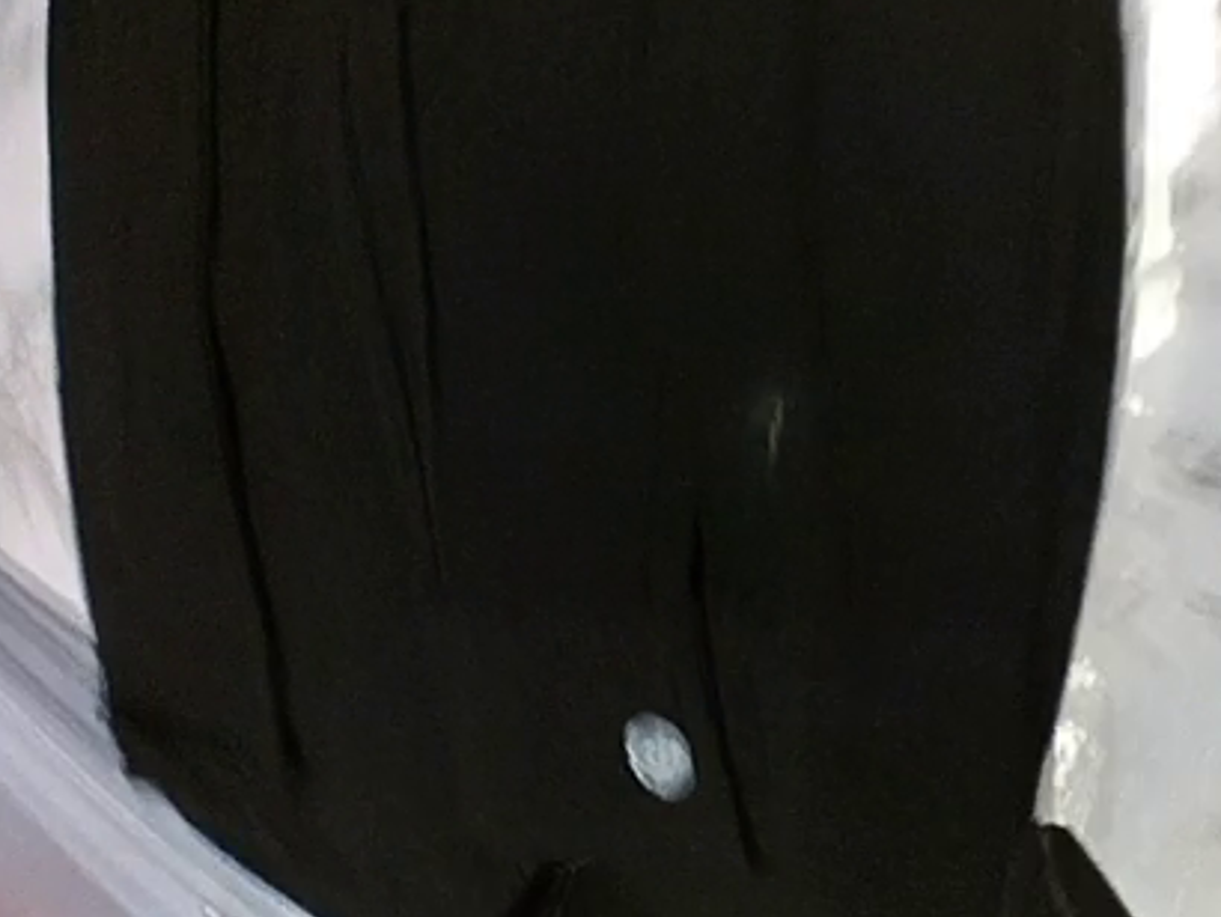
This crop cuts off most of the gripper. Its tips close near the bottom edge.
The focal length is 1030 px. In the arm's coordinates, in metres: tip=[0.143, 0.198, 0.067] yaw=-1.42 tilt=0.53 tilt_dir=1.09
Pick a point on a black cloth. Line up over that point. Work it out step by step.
Black cloth: at (591, 108)
Spot straight below the gripper: (922, 708)
Offset right in the image ≈ -0.051 m
Offset up in the image ≈ 0.085 m
Image right, in the arm's axes = (cos(yaw), sin(yaw)) = (cos(-1.42), sin(-1.42)) = (0.150, -0.989)
Image up, in the arm's axes = (-sin(yaw), cos(yaw)) = (0.989, 0.150)
Move = offset right * image right + offset up * image up = -0.051 * (0.150, -0.989) + 0.085 * (0.989, 0.150) = (0.076, 0.063) m
Target = tip + move = (0.143, 0.198) + (0.076, 0.063) = (0.219, 0.261) m
Length of the move = sqrt(0.076^2 + 0.063^2) = 0.099 m
Lined up before moving (within 0.02 m)? 0.099 >= 0.02, so no
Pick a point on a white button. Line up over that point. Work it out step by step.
White button: at (656, 748)
Spot straight below the gripper: (922, 708)
Offset right in the image ≈ -0.046 m
Offset up in the image ≈ -0.017 m
Image right, in the arm's axes = (cos(yaw), sin(yaw)) = (cos(-1.42), sin(-1.42)) = (0.150, -0.989)
Image up, in the arm's axes = (-sin(yaw), cos(yaw)) = (0.989, 0.150)
Move = offset right * image right + offset up * image up = -0.046 * (0.150, -0.989) + (-0.017) * (0.989, 0.150) = (-0.024, 0.043) m
Target = tip + move = (0.143, 0.198) + (-0.024, 0.043) = (0.119, 0.241) m
Length of the move = sqrt((-0.024)^2 + 0.043^2) = 0.049 m
Lined up before moving (within 0.02 m)? 0.049 >= 0.02, so no
